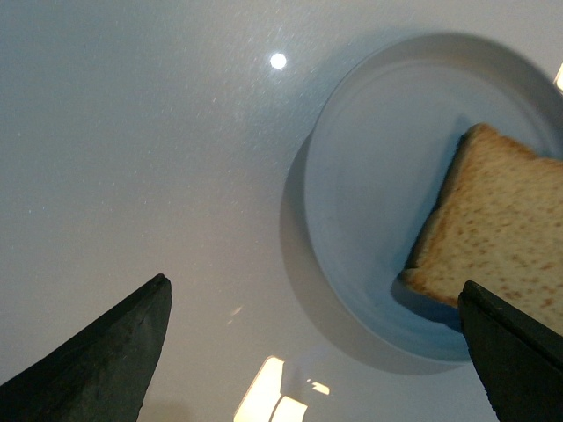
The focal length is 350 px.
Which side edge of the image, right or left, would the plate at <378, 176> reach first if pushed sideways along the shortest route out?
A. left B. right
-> B.
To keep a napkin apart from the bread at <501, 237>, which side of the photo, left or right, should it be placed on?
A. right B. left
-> B.
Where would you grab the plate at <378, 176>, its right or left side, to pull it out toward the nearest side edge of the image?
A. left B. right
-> B.
